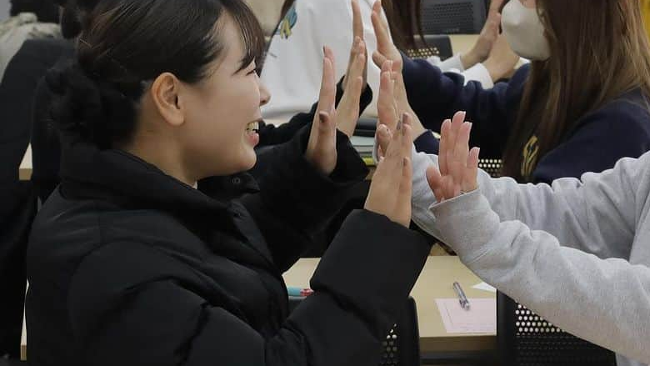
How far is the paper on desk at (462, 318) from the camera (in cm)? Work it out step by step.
Edge pixels: (438, 312), (496, 310)
True span: about 9.9 cm
Span in the image = sqrt((496 - 438)^2 + (312 - 310)^2) = 58 px
Focal length: about 1370 px
Distance = focal length * true span / span in the image = 1370 * 9.9 / 58 = 233.8 cm
